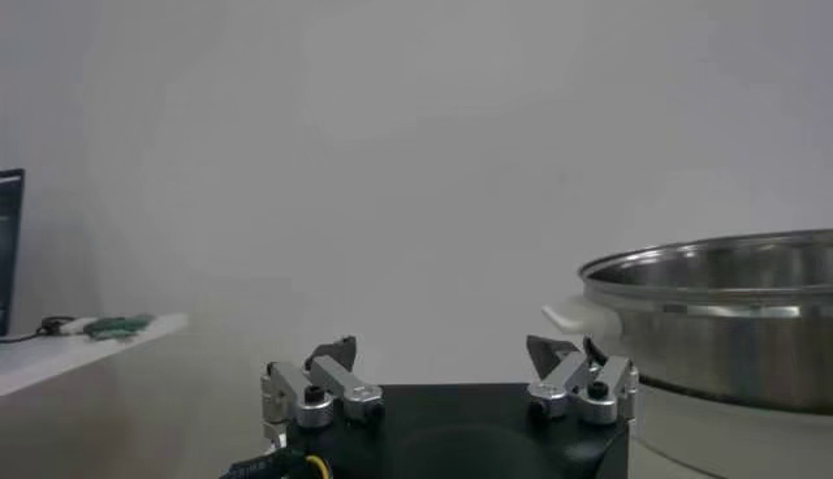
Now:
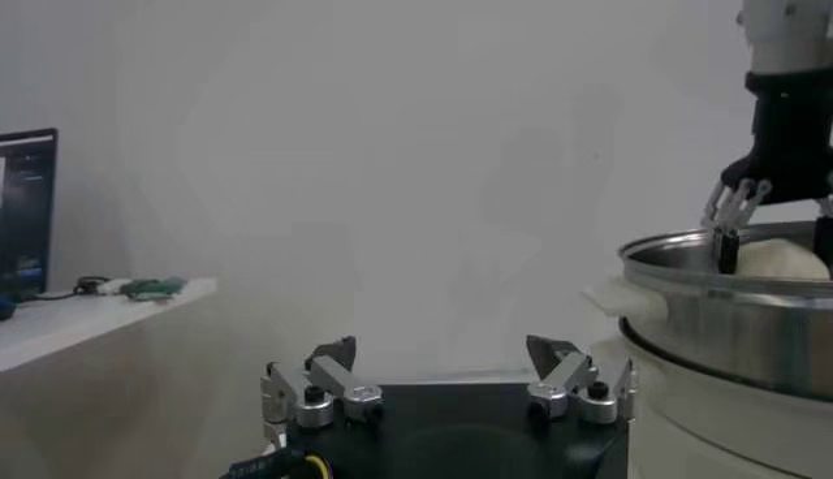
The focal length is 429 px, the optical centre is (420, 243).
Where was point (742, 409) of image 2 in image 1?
[701, 423]
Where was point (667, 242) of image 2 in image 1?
[630, 259]
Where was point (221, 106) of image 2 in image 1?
[192, 140]
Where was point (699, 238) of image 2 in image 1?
[662, 254]
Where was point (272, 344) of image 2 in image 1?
[247, 378]
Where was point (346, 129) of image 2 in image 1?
[317, 159]
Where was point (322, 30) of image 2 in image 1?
[290, 65]
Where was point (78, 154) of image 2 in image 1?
[47, 192]
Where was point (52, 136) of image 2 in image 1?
[19, 176]
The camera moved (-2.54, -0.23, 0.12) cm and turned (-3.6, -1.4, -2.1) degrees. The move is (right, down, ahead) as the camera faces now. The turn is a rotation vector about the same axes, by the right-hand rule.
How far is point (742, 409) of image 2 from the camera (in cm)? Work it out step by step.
Match in image 1: (701, 423)
Lens distortion: small
Corrected for the turn = (701, 423) rotated by (3.6, 1.4, 2.1) degrees = (703, 405)
Disparity in x = 703 − 742 = -39 px
Pixels from centre = 703 − 420 = 283 px
Depth = (focal length × move right − pixels from centre × move ahead) ÷ disparity = (429 × (-2.54) − 283 × 0.12) ÷ (-39) = (-1089.66 − 33.96) ÷ (-39) = -1123.62 ÷ (-39) = 28.8 cm
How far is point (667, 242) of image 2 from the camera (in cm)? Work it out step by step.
Match in image 1: (630, 259)
Lens distortion: small
Corrected for the turn = (630, 259) rotated by (3.6, 1.4, 2.1) degrees = (643, 240)
Disparity in x = 643 − 667 = -24 px
Pixels from centre = 643 − 420 = 223 px
Depth = (focal length × move right − pixels from centre × move ahead) ÷ disparity = (429 × (-2.54) − 223 × 0.12) ÷ (-24) = (-1089.66 − 26.76) ÷ (-24) = -1116.42 ÷ (-24) = 46.5 cm
